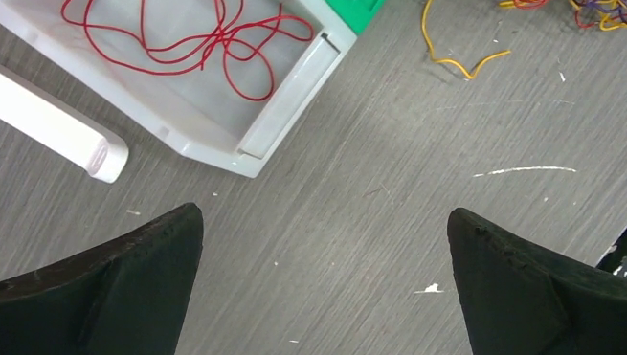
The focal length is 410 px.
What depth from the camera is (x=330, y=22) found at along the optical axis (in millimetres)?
248

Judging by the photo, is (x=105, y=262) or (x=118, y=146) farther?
(x=118, y=146)

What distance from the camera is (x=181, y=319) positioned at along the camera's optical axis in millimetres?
133

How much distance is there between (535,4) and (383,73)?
0.120 m

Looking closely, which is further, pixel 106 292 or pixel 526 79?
pixel 526 79

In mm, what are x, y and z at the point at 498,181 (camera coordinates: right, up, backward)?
(143, -3, -314)

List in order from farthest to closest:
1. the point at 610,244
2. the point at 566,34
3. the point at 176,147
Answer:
the point at 610,244
the point at 566,34
the point at 176,147

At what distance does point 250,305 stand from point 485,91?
251mm

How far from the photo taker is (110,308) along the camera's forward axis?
9.0cm

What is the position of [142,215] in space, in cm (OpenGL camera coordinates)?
(-13.5, -3.0, -33.3)

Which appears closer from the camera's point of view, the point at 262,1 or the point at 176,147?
the point at 176,147

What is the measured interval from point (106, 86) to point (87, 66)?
17 mm

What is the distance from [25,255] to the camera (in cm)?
34.4

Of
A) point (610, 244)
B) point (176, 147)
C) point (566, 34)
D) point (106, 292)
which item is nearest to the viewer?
point (106, 292)

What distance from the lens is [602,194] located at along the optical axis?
31.3 cm

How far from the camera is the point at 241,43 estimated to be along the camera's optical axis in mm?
300

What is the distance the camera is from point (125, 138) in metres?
0.321

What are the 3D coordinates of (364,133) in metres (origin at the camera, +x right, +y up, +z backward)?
(0.039, 0.033, -0.312)

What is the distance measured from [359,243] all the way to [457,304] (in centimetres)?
9.6

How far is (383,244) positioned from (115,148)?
21.2 cm

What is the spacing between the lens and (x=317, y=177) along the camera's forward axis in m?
0.321

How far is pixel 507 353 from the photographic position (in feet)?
0.321

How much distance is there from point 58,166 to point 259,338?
21.0cm
